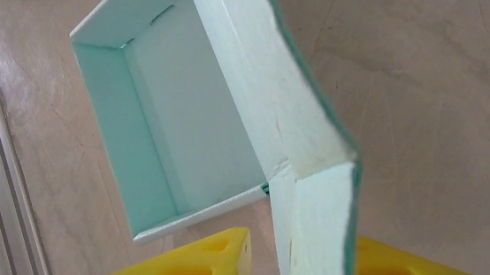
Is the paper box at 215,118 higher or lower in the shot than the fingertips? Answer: higher
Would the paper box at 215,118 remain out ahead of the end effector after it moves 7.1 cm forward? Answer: yes
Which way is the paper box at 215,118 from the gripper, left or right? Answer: left
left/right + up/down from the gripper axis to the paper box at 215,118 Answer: left: 4.5 cm / down: 3.3 cm
